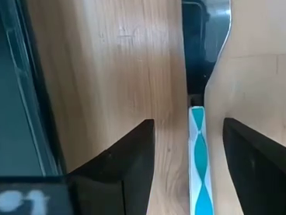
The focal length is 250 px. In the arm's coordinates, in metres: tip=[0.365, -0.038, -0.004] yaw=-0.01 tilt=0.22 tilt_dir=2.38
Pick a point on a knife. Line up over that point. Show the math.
Knife: at (200, 171)
Where the gripper would land: (194, 123)
Gap right in the picture ≈ 0.003 m
Gap up in the picture ≈ -0.024 m
Picture right, in the arm's axes = (cos(yaw), sin(yaw)) = (cos(-0.01), sin(-0.01)) = (1.000, -0.010)
Picture up, in the arm's axes = (-sin(yaw), cos(yaw)) = (0.010, 1.000)
Move = gap right * picture right + gap up * picture up = 0.003 * (1.000, -0.010) + (-0.024) * (0.010, 1.000) = (0.003, -0.024) m
New position = tip + move = (0.365, -0.038) + (0.003, -0.024) = (0.368, -0.062) m
Length of the move = sqrt(0.003^2 + (-0.024)^2) = 0.024 m
Lined up before moving (within 0.02 m)? 0.024 >= 0.02, so no
